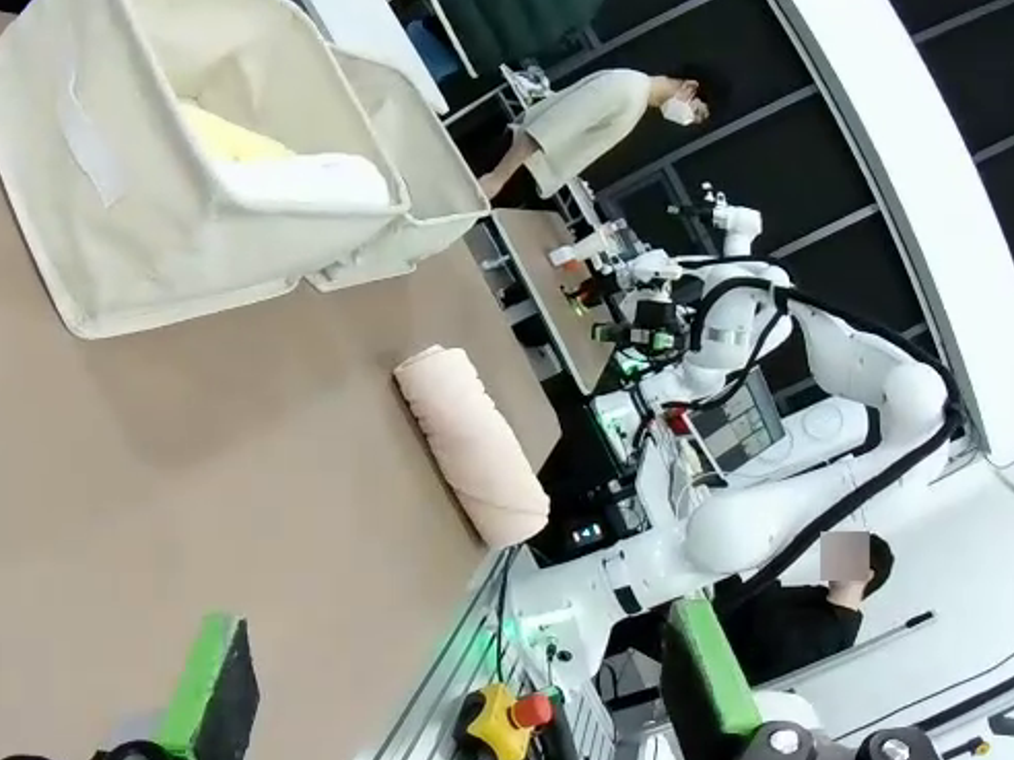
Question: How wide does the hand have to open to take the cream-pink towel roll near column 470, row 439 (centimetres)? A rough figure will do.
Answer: Just about 8 centimetres.

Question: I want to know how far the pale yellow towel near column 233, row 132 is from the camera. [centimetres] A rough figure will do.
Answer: 53 centimetres or so.

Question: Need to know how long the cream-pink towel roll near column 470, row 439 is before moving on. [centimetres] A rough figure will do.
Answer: Approximately 21 centimetres.

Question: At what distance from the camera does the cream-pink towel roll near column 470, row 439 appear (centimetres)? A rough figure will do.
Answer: It's 73 centimetres away.

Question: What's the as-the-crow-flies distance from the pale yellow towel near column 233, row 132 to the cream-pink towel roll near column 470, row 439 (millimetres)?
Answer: Around 363 millimetres, point to point.

